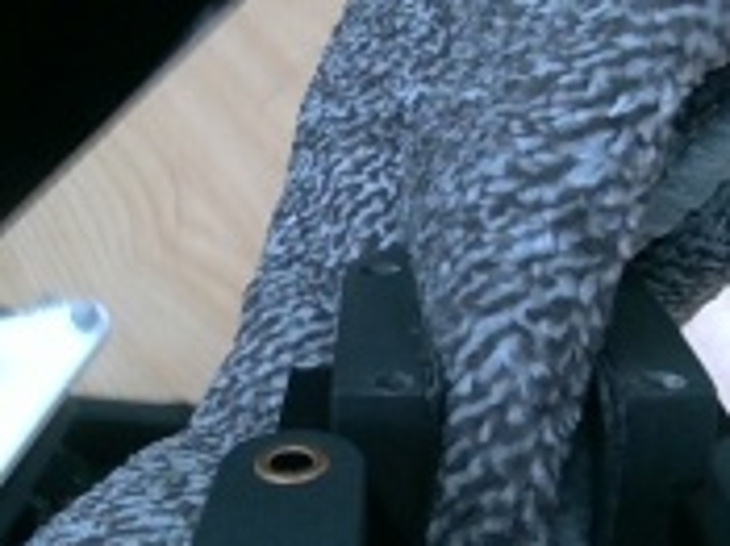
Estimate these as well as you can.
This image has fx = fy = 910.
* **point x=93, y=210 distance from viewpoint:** 17 inches
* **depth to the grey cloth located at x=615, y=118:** 3 inches
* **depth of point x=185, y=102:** 17 inches
